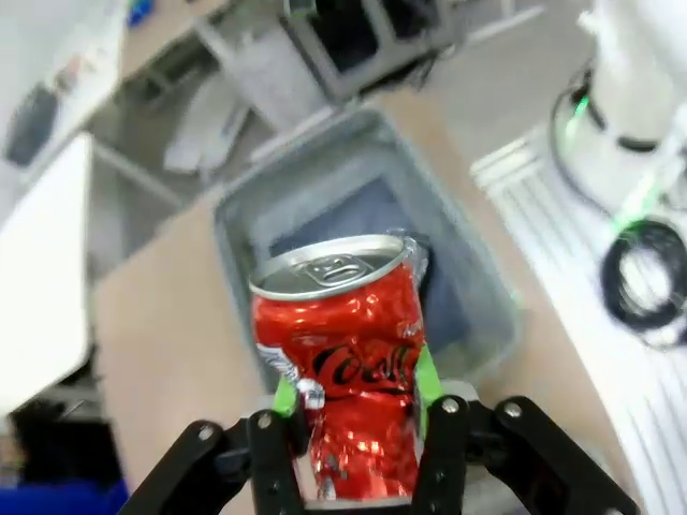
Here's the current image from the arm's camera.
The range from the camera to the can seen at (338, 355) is 11.9cm.
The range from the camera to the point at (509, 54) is 157.0cm.
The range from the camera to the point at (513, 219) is 53.2cm.
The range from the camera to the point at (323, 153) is 42.7cm.
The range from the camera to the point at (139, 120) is 233.5cm.
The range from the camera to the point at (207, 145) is 191.9cm.
